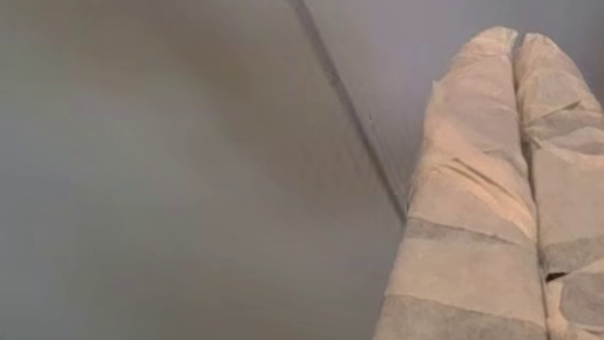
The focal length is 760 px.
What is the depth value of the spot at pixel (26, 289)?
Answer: ~85.9 centimetres
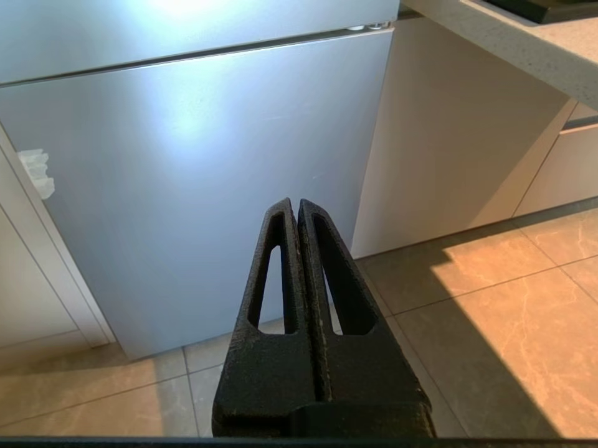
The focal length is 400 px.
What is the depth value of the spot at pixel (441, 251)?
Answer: ~137.0 centimetres
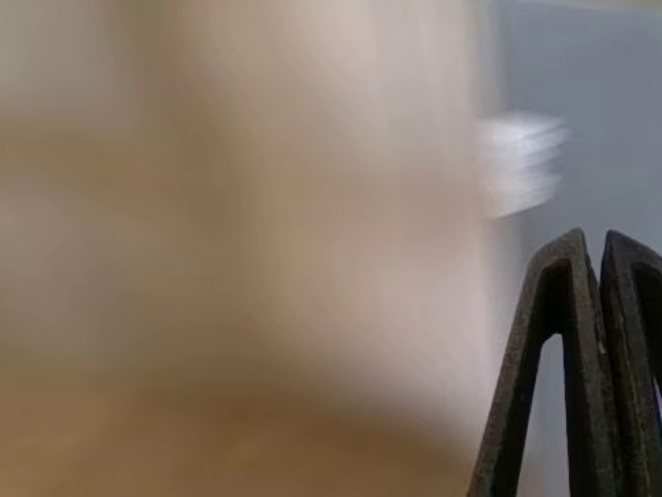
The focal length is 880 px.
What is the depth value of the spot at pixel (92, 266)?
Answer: ~112.5 centimetres
